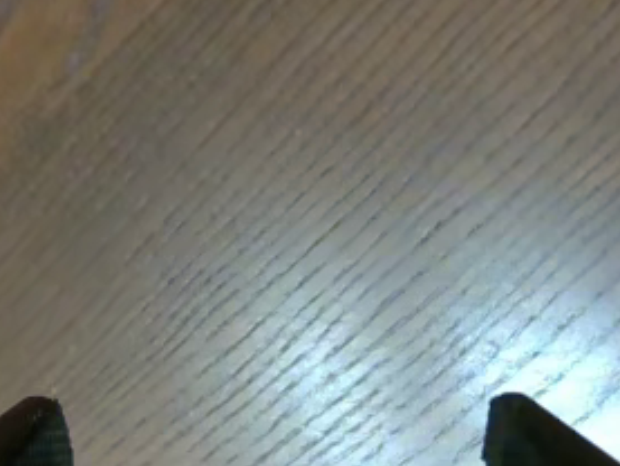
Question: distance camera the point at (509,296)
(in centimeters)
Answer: The depth is 19.2 centimeters.

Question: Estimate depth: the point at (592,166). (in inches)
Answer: Estimated at 7.0 inches.

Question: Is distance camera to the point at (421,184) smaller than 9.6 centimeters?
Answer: No

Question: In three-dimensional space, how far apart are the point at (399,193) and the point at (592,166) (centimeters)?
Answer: 4.6 centimeters or so.

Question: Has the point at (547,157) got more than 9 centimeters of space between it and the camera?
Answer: Yes

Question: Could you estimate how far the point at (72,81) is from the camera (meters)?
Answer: About 0.175 meters.

